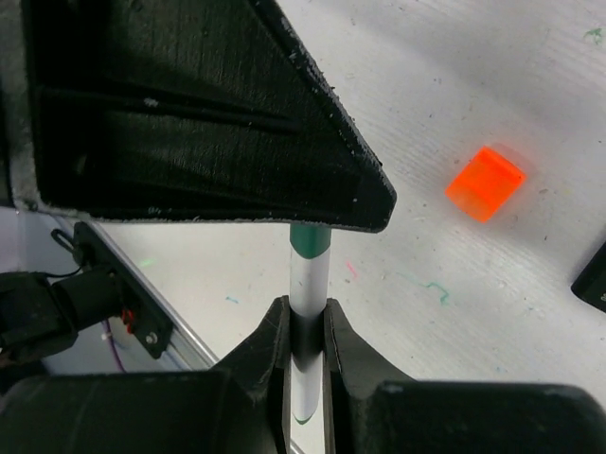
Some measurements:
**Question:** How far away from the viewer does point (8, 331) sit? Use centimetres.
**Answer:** 33.3

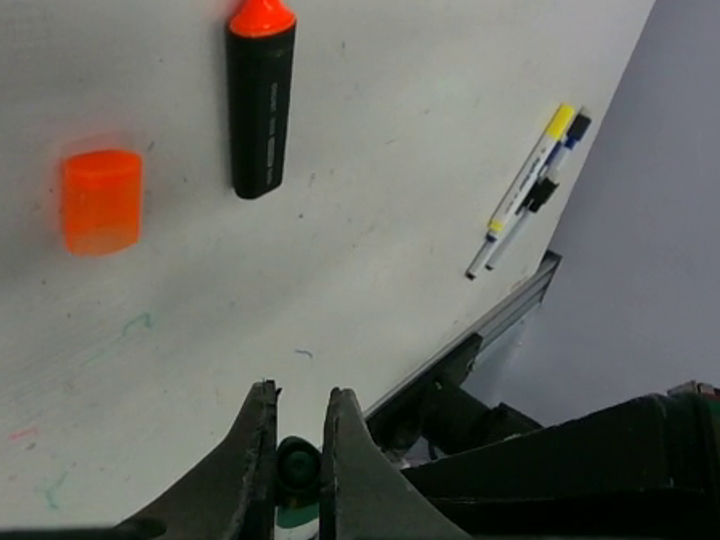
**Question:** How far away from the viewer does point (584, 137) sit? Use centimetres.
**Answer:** 63.9

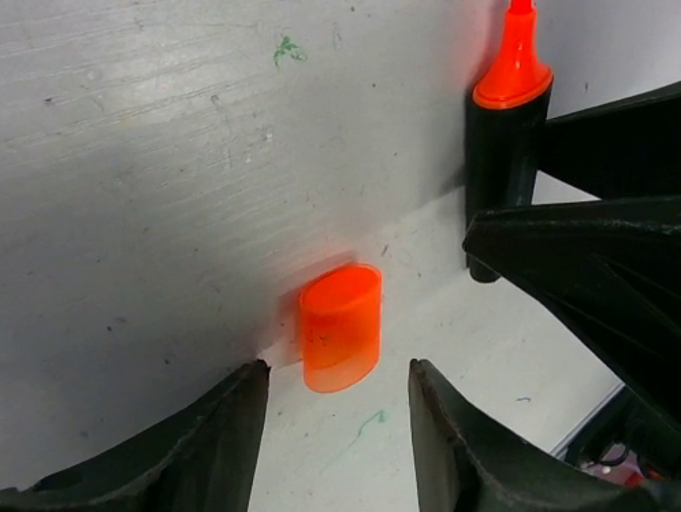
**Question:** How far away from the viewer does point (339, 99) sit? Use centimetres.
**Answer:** 12.4

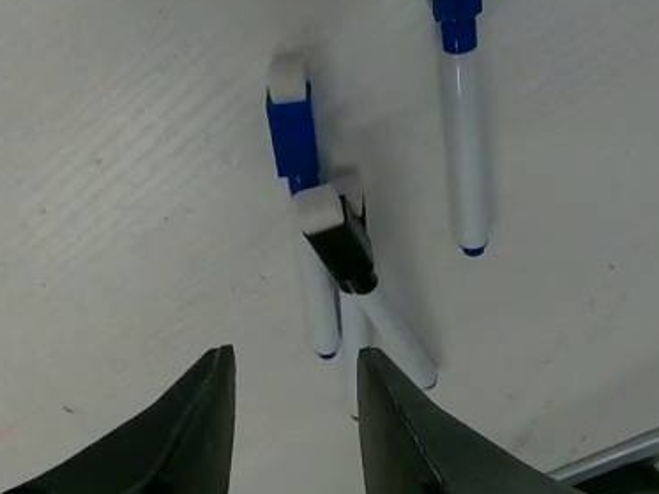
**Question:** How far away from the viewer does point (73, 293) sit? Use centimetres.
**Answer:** 23.4

